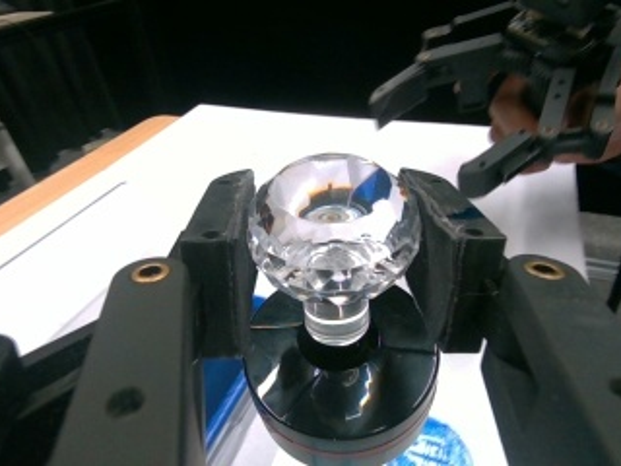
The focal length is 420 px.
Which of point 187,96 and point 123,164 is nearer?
point 123,164

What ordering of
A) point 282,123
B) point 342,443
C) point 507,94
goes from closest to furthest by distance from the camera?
point 342,443, point 507,94, point 282,123

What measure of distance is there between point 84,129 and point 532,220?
2367 millimetres

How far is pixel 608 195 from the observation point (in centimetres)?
117.1

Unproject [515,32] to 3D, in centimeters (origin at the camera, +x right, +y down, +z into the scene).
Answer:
(11.5, -11.3, 23.8)

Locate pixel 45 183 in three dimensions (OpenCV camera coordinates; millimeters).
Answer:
(-326, -61, 511)

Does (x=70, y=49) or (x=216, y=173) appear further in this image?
(x=70, y=49)

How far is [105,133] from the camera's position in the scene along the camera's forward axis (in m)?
2.30

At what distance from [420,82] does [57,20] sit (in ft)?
4.15

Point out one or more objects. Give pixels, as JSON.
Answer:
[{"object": "clear faceted knob", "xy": [334, 228]}]

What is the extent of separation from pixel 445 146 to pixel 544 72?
0.25 meters

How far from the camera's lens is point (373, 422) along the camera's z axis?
0.319ft

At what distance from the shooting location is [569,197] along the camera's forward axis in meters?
0.38

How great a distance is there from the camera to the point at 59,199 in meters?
0.44

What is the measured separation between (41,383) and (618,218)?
62.69 inches

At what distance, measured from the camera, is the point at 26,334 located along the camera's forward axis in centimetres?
22.1

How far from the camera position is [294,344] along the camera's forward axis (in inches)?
4.28

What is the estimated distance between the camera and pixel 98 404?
4.8 cm
